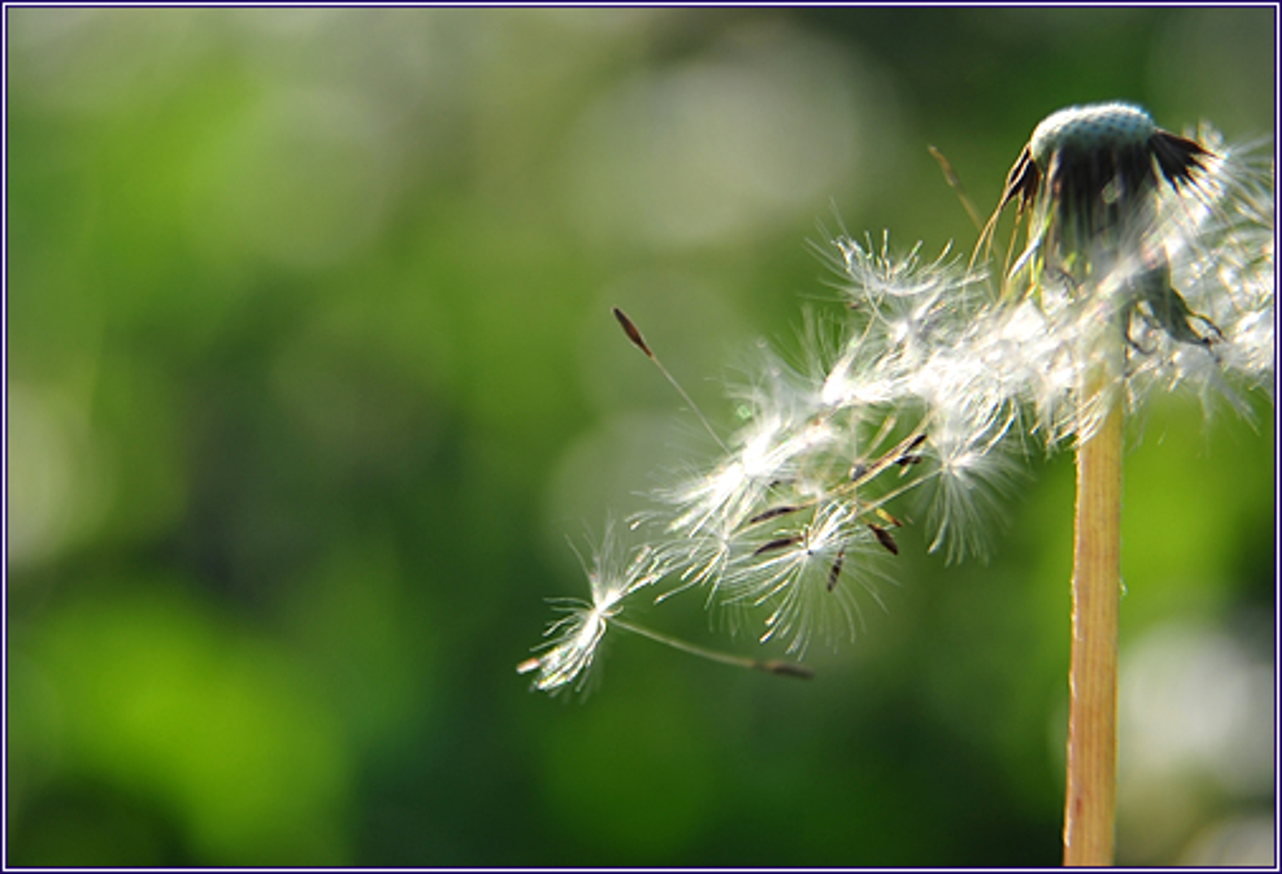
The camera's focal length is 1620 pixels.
Euclidean distance the dandelion stem located at column 1095, row 647 to the dandelion seed head located at column 1093, row 130: 25 mm
the dandelion seed head depth: 80 mm
